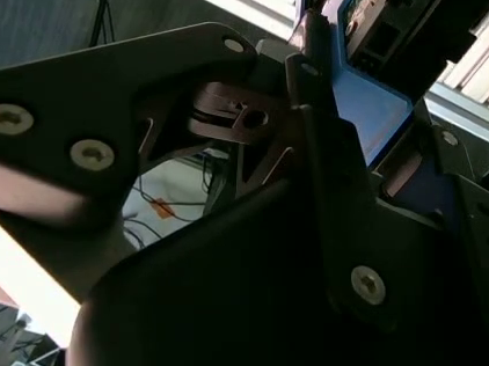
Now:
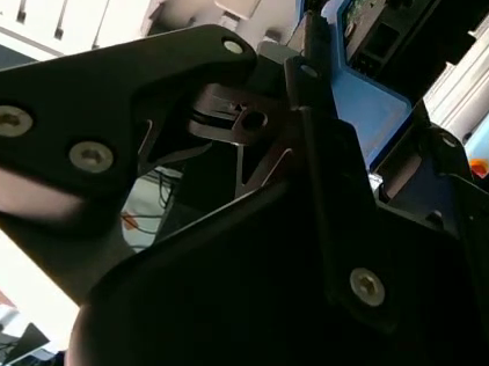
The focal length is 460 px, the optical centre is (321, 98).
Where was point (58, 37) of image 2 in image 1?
out of view
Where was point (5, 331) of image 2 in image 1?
[27, 328]
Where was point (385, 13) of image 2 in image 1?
moved
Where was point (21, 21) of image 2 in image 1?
out of view
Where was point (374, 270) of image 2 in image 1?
on the gripper
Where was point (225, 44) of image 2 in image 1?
on the gripper
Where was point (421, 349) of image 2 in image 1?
on the gripper
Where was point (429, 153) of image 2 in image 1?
on the gripper
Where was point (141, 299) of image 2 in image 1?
on the gripper
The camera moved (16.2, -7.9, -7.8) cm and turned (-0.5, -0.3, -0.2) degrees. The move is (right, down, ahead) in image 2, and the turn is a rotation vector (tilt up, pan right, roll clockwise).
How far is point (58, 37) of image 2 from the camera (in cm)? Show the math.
Match in image 1: out of view, so can't triangulate
Estimated depth ≈ 49.9 cm
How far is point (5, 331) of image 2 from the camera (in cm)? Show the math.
Match in image 1: (27, 328)
Lens distortion: too large to triangulate
Estimated depth ≈ 197.0 cm
